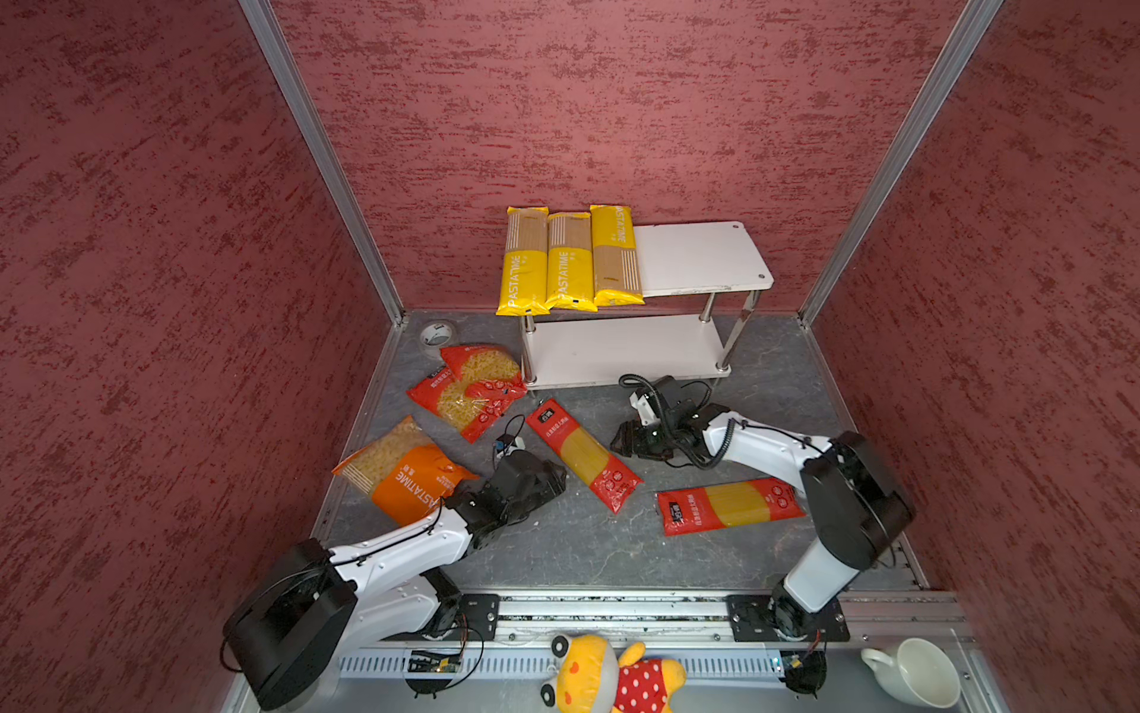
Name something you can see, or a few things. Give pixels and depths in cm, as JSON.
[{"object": "aluminium base rail", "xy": [495, 663], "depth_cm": 71.5}, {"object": "yellow plush toy", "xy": [589, 674], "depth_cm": 64.2}, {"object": "white ceramic cup", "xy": [920, 672], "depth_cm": 69.0}]
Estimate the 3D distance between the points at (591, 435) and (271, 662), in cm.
65.2
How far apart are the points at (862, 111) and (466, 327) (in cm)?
102.5
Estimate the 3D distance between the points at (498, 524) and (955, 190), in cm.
98.6
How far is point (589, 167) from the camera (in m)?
0.93
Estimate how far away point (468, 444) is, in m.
0.95
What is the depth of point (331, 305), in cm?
95.0
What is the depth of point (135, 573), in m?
0.54
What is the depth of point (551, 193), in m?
0.97
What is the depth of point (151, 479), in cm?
55.7
